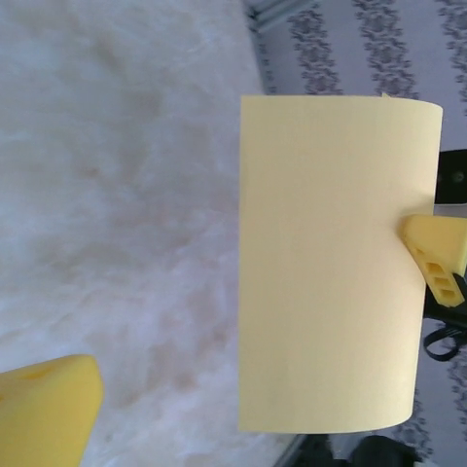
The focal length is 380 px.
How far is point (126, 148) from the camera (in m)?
0.37
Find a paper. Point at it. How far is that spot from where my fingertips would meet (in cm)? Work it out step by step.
Where the fingertips would meet: at (290, 376), depth: about 9.4 cm
Paper: at (336, 167), depth: about 18.9 cm
Ahead = object depth - fingertip depth = 18.9 - 9.4 = 9.5 cm
Right of the fingertips: about 2.3 cm
Down from the fingertips: about -6.8 cm
Straight-line distance = sqrt(ahead^2 + right^2 + down^2) = sqrt(9.5^2 + 2.3^2 + (-6.8)^2) = 11.9 cm
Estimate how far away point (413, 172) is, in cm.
19.6
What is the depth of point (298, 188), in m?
0.19
